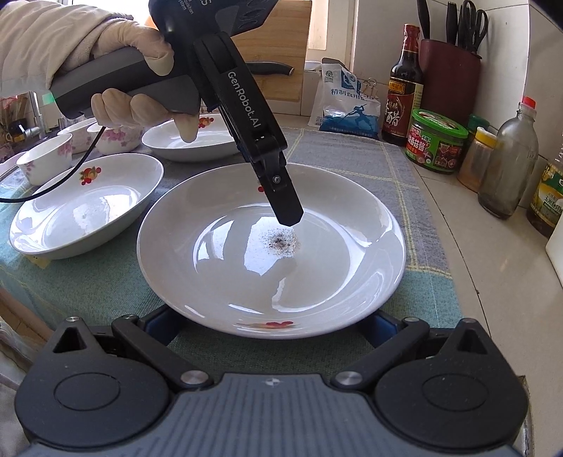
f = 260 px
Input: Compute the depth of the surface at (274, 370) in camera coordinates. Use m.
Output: 0.128
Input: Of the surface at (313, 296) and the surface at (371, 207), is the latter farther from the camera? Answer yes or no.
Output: yes
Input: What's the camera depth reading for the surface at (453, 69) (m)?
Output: 0.318
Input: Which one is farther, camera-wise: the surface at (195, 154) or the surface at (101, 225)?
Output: surface at (195, 154)
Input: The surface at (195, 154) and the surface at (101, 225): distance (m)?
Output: 0.141
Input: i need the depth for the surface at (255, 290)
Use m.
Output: 0.165
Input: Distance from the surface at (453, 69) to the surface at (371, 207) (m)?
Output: 0.405
